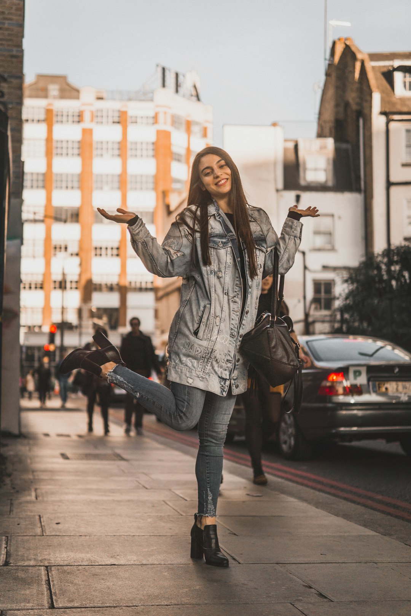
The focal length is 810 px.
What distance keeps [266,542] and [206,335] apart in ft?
4.89

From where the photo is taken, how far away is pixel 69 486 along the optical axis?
686 cm

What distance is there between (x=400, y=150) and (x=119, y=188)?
1495 inches

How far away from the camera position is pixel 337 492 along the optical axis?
728 centimetres

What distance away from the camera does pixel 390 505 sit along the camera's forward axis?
6.55 m

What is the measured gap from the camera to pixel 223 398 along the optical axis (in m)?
4.07

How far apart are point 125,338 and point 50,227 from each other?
5629 centimetres

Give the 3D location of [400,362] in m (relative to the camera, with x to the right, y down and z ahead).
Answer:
(2.22, 0.63, 9.20)

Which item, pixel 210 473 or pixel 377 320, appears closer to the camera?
pixel 210 473

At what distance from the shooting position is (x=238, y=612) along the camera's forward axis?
3256mm

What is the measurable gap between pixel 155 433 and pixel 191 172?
10963mm

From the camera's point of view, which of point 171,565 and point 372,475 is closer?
point 171,565

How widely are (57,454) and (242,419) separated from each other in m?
2.82

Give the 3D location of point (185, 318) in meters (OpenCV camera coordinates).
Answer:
(-0.10, 0.05, 4.00)

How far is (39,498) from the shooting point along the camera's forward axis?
6.15 metres

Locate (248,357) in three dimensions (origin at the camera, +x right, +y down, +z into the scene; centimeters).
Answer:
(22, 25, 403)

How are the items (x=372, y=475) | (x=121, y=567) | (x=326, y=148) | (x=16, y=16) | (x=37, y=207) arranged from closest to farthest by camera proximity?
(x=121, y=567), (x=372, y=475), (x=16, y=16), (x=326, y=148), (x=37, y=207)

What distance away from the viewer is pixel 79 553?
4.24 metres

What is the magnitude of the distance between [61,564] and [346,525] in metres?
2.13

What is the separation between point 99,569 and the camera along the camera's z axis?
12.8 feet

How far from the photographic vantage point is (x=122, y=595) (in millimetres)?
3443

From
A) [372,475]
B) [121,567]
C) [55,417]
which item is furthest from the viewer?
[55,417]

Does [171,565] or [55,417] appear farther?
[55,417]
